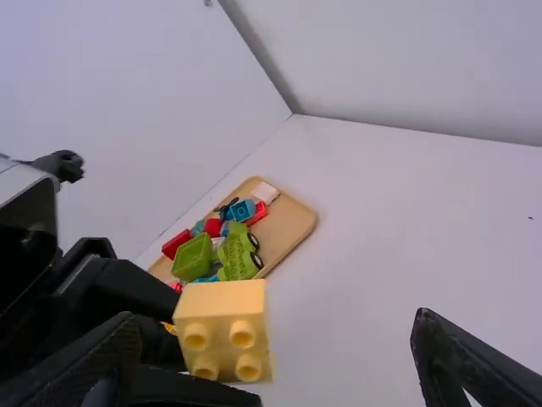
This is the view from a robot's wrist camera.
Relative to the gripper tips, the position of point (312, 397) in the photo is lower.
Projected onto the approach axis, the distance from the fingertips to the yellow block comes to 17 mm.
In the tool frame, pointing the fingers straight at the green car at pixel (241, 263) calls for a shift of 45 mm to the left and 201 mm down.
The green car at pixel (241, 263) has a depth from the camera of 466 mm.
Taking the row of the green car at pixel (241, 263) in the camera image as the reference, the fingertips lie below it.
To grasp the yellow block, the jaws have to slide left.
